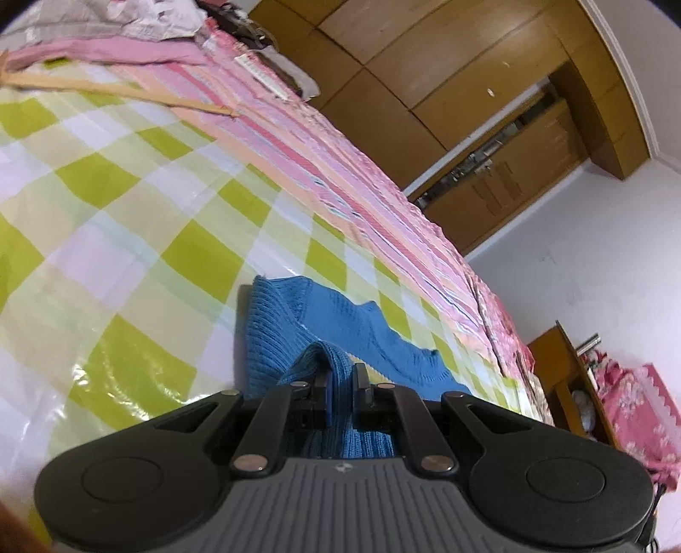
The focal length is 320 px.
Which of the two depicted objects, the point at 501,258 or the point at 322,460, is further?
the point at 501,258

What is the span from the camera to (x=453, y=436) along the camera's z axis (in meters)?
0.080

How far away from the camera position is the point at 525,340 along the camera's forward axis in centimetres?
212.3

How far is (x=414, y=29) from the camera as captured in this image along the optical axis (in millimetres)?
1432

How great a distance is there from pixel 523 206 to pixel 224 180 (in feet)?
10.402

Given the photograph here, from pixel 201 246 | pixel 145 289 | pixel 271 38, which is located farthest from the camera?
pixel 271 38

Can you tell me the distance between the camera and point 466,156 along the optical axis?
2.461 meters

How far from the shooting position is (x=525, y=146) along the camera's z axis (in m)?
2.238

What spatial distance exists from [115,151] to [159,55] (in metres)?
0.349

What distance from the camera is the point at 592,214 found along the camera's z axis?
7.057ft

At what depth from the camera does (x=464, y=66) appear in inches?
61.75

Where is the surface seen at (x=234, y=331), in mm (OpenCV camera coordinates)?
(-71, 24, 199)

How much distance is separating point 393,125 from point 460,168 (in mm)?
957

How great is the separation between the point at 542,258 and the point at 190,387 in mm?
2943

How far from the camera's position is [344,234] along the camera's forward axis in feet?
1.484

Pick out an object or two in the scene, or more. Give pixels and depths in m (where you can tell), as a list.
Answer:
- pink striped bedspread (341, 170)
- green-and-white checked plastic sheet (128, 204): 0.180 m
- blue sweater (341, 328): 0.277 m
- wooden stick (119, 92): 0.245 m

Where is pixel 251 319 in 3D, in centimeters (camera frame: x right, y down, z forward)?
(-6.0, 1.6, 20.1)

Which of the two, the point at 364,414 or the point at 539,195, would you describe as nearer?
the point at 364,414
